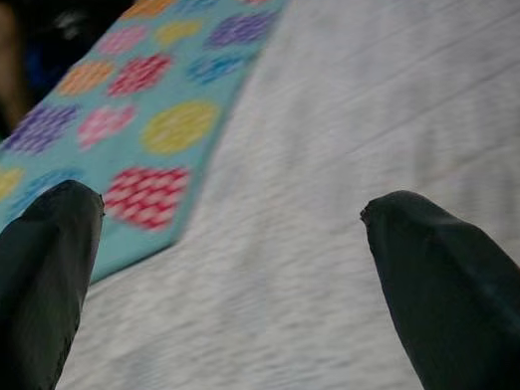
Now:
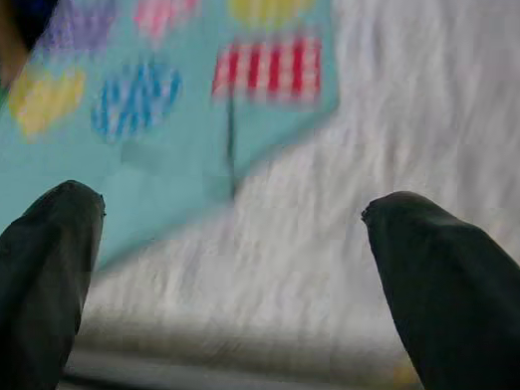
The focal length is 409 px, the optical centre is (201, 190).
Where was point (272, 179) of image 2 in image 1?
[97, 298]
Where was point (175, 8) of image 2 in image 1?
[108, 128]
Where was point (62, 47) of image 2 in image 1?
[20, 145]
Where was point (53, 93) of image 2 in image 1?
out of view
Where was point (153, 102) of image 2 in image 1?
hidden
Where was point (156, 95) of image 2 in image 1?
hidden
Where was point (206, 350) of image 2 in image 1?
out of view
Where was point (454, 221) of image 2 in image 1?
on the gripper
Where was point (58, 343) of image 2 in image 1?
on the gripper
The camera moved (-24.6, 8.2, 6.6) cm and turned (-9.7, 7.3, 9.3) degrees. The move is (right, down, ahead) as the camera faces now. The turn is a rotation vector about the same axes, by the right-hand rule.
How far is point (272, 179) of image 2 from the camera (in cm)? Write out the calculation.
Match in image 1: (97, 298)
Lens distortion: small
Corrected for the turn = (97, 298) rotated by (9.7, -7.3, -9.3) degrees = (58, 249)
Parallax in x = 58 - 272 = -214 px
Pixels from centre = 58 - 201 = -143 px
Depth = (focal length × move right - pixels from centre × move ahead) / parallax = (409 × (-24.6) - (-143) × 6.6) / (-214) = (-10061.4 - (-943.8)) / (-214) = -9117.6 / (-214) = 42.6 cm
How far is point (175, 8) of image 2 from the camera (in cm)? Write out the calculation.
Match in image 1: (108, 128)
Lens distortion: small
Corrected for the turn = (108, 128) rotated by (9.7, -7.3, -9.3) degrees = (31, 73)
Parallax in x = 31 - 175 = -144 px
Pixels from centre = 31 - 201 = -170 px
Depth = (focal length × move right - pixels from centre × move ahead) / parallax = (409 × (-24.6) - (-170) × 6.6) / (-144) = (-10061.4 - (-1122)) / (-144) = -8939.4 / (-144) = 62.1 cm
